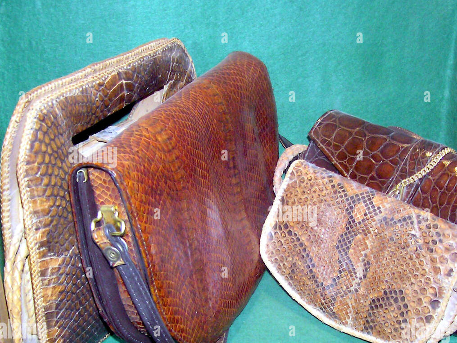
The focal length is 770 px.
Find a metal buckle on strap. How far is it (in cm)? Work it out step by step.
Position in the image: (110, 220)
Edge pixels: (99, 210), (125, 232)
Span in pixels = sqrt((125 - 99)^2 + (232 - 210)^2) = 34 px
Actual span: about 2.5 cm
Distance from the camera = focal length * actual span / span in pixels = 770 * 2.5 / 34 = 56.6 cm
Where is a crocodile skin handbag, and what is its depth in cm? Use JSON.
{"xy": [182, 214], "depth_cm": 61.4}
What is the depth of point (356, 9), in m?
0.782
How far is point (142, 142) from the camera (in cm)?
58.7
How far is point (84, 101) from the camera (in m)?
0.620
